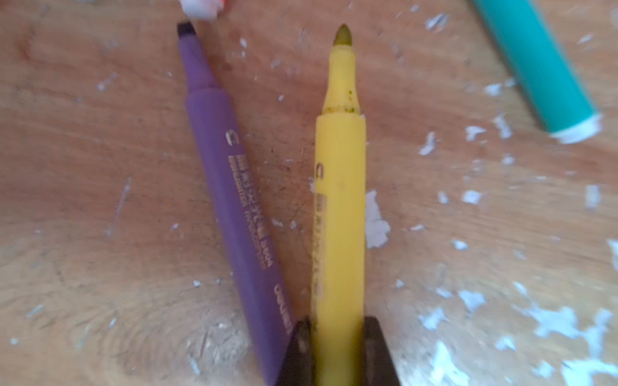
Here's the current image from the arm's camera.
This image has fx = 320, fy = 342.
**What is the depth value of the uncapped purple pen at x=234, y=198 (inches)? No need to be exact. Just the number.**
4

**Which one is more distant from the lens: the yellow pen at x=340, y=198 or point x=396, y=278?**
point x=396, y=278

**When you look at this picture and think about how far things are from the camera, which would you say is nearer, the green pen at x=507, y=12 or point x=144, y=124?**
green pen at x=507, y=12

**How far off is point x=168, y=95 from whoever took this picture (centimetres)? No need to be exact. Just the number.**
12

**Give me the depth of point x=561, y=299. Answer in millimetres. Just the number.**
116

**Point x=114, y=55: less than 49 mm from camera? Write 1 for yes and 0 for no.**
0

